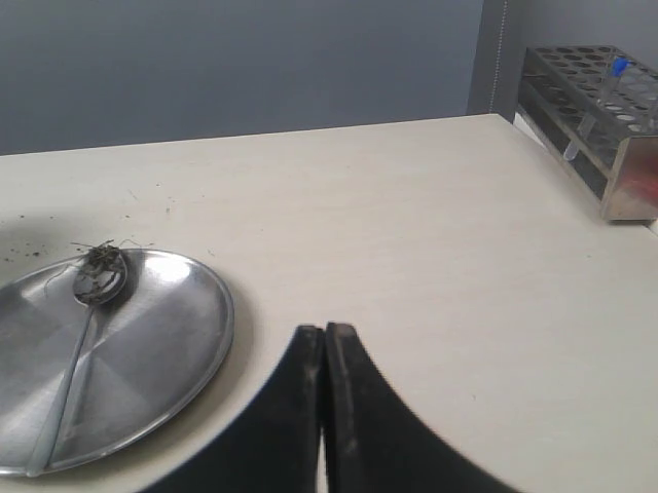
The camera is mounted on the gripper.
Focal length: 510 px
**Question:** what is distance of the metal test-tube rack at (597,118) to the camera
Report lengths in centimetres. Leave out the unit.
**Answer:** 49.3

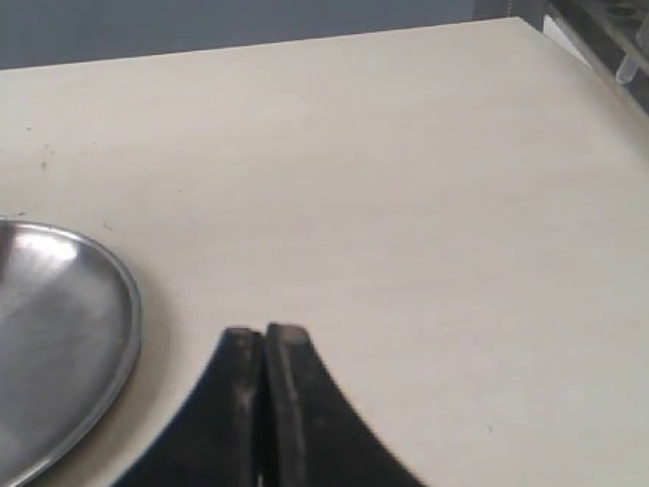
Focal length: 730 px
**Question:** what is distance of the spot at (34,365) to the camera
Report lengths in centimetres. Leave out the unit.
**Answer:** 35.9

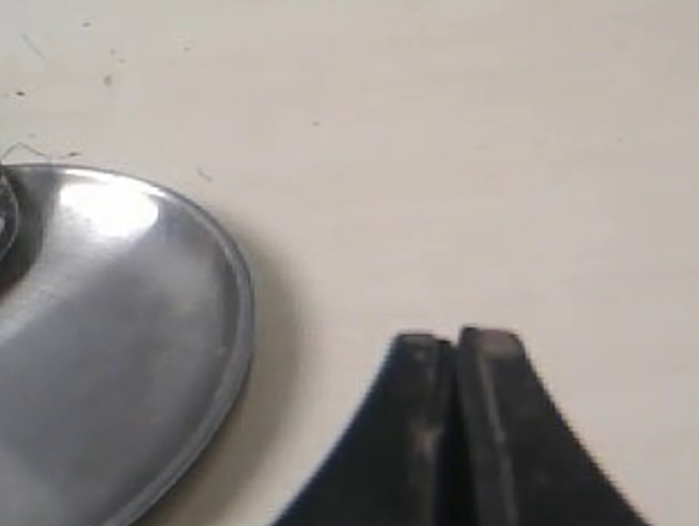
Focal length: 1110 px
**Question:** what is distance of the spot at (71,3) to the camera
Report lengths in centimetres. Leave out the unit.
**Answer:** 59.2

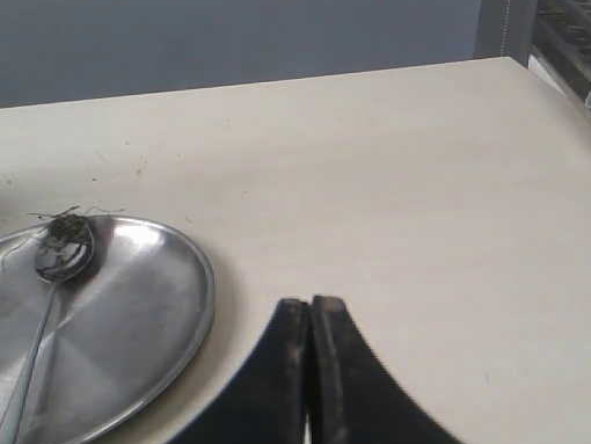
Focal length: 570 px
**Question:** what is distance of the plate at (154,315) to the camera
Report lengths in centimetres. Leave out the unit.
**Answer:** 37.7

